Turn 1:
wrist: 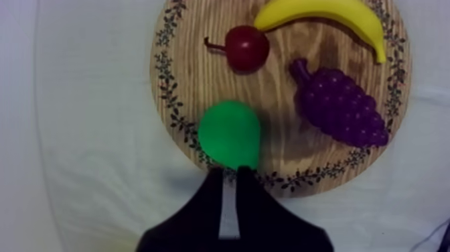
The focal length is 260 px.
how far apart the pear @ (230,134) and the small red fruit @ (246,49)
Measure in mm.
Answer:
88
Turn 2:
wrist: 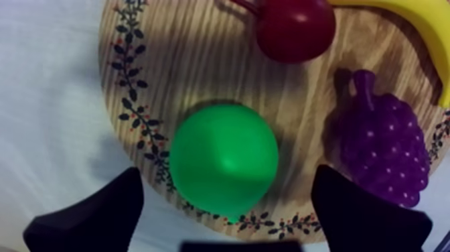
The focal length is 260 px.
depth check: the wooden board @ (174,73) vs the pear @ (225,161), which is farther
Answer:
wooden board
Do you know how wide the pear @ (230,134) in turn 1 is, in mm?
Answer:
66
